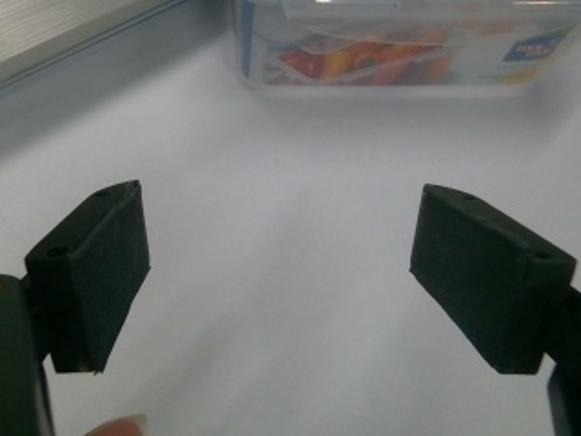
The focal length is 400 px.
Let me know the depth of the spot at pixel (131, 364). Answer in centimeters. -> ~14.2 cm
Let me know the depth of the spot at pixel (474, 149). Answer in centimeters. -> ~22.3 cm
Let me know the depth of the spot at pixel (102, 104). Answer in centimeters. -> ~20.2 cm
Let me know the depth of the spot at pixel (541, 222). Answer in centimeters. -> ~20.4 cm
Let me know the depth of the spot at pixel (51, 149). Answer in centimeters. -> ~18.3 cm
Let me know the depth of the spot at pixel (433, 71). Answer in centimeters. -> ~23.1 cm
